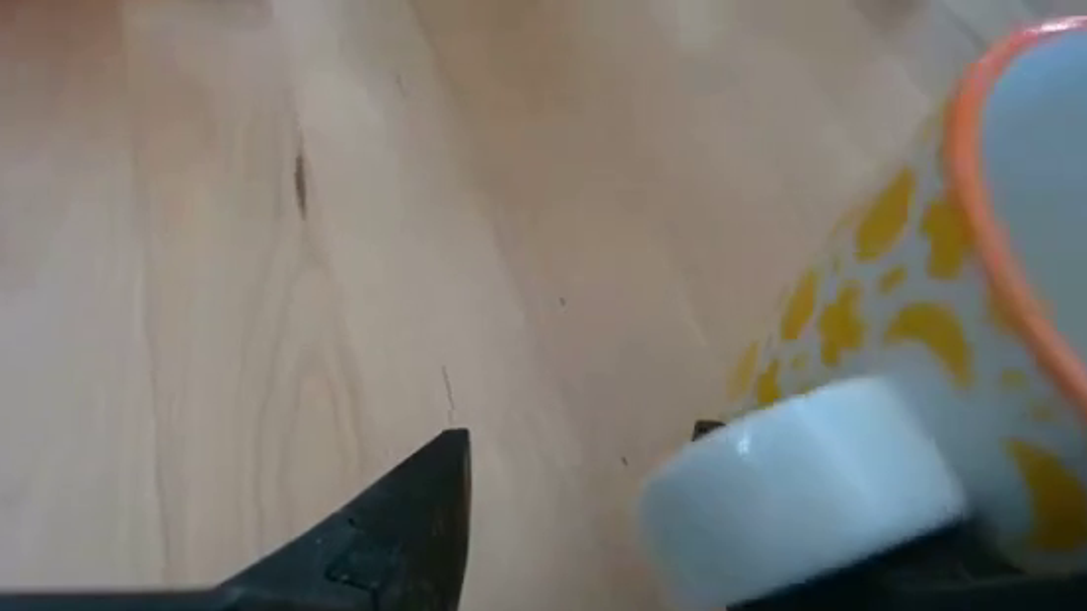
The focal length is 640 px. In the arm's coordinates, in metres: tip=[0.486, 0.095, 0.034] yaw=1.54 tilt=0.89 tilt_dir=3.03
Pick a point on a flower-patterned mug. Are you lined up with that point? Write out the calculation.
Flower-patterned mug: at (943, 377)
Going straight down, the gripper lands at: (543, 532)
Error right in the picture ≈ 0.028 m
Error up in the picture ≈ -0.007 m, after correcting for the viewing angle (in raw pixels, the point is above the landing spot)
Picture right, in the arm's axes = (cos(yaw), sin(yaw)) = (cos(1.54), sin(1.54)) = (0.031, 1.000)
Picture up, in the arm's axes = (-sin(yaw), cos(yaw)) = (-1.000, 0.031)
Move = error right × picture right + error up × picture up = 0.028 × (0.031, 1.000) + (-0.007) × (-1.000, 0.031) = (0.008, 0.028) m
Target = tip + move = (0.486, 0.095) + (0.008, 0.028) = (0.494, 0.123) m
Length of the move = √(0.008² + 0.028²) = 0.029 m
Lined up (within 0.02 m)? 0.029 ≥ 0.02, so no
